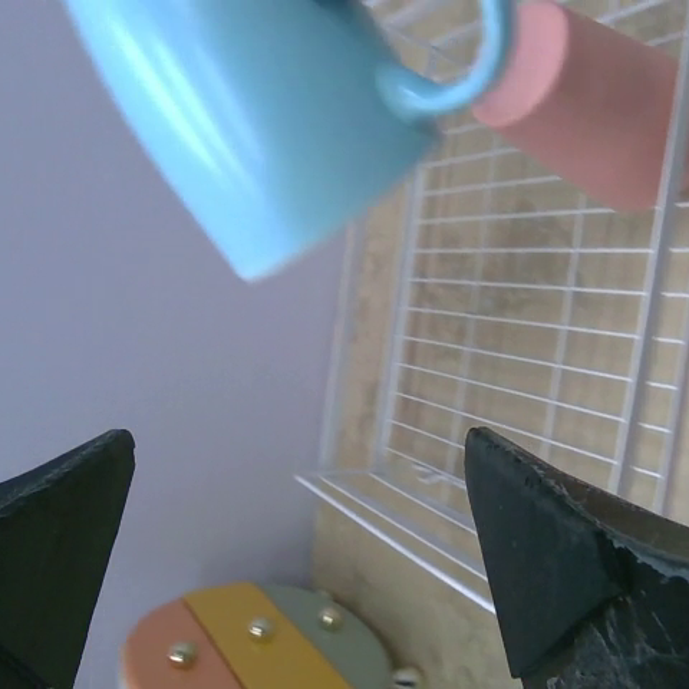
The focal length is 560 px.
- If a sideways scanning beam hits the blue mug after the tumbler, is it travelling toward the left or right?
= left
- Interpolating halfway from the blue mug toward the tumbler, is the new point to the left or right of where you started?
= right
